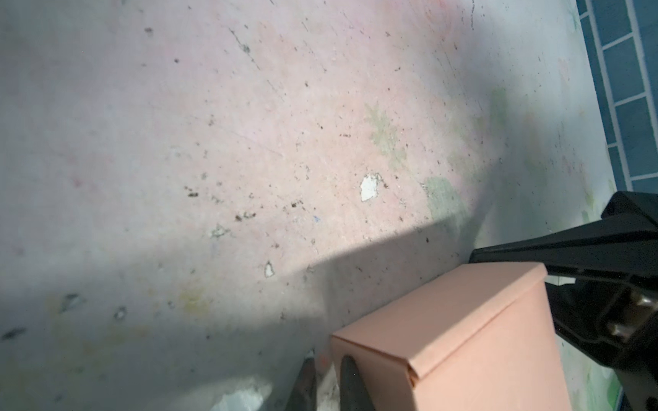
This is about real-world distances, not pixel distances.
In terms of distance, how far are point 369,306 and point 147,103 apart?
112mm

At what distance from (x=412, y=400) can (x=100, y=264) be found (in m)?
0.09

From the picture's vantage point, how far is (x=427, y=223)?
14.9 cm

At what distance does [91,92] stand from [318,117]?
7.6 centimetres

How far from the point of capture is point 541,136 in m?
0.27

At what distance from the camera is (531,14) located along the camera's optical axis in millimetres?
302

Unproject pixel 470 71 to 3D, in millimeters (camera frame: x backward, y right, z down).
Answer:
(-204, 108, -95)

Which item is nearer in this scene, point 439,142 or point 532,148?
point 439,142

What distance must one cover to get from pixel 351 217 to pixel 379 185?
25 mm

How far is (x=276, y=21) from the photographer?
0.11 meters

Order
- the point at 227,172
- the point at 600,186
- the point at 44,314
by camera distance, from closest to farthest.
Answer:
1. the point at 44,314
2. the point at 227,172
3. the point at 600,186

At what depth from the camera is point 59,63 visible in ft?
0.24

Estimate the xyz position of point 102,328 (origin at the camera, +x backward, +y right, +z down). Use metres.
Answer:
(-0.067, -0.062, 0.031)

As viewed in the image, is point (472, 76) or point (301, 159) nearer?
point (301, 159)

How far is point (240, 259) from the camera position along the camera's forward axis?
90 mm

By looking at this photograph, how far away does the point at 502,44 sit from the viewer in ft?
0.81

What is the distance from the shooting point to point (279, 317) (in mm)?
93
